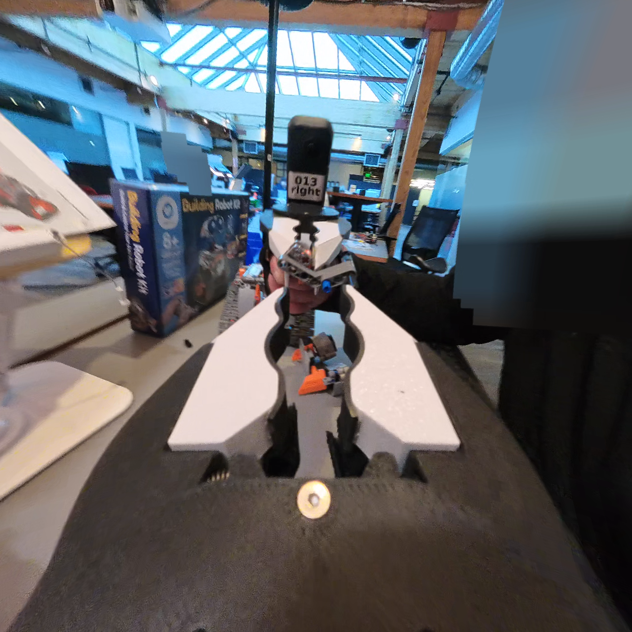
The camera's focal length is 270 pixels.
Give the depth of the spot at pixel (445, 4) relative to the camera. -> ~296.1 cm
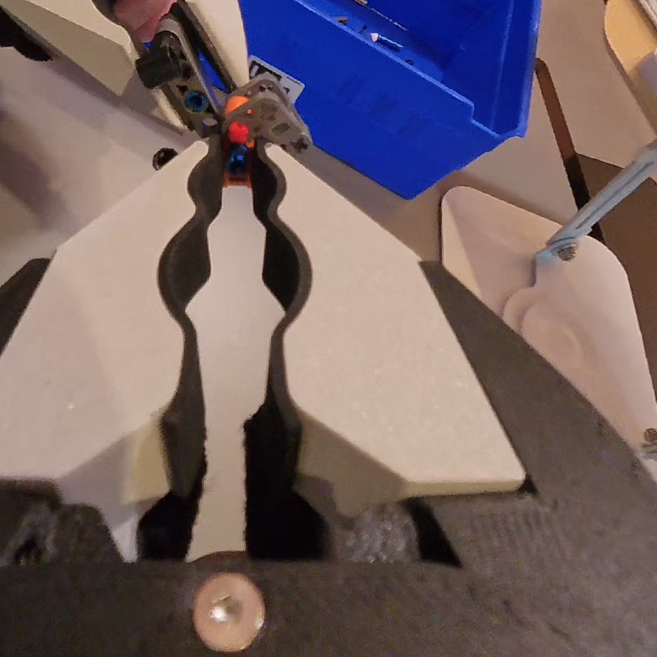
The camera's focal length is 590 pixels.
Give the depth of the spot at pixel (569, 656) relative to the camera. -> ~5.7 cm
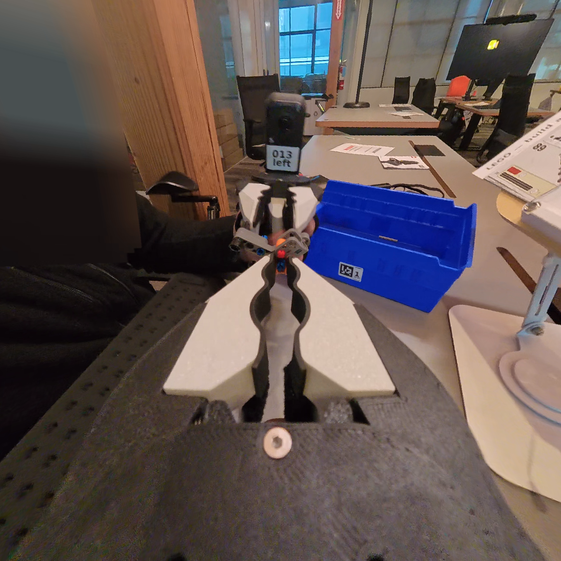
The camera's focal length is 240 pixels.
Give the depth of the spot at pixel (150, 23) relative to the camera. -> ~44.6 cm
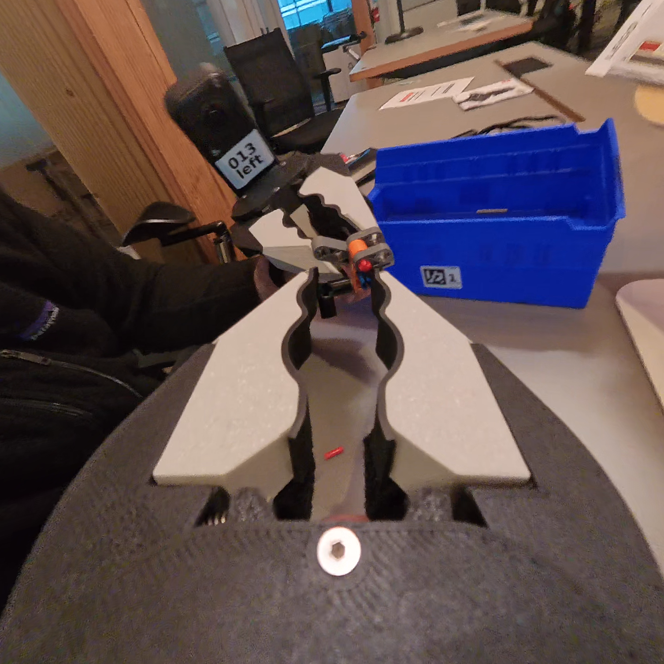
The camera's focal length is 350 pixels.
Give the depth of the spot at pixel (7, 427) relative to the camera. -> ~27.3 cm
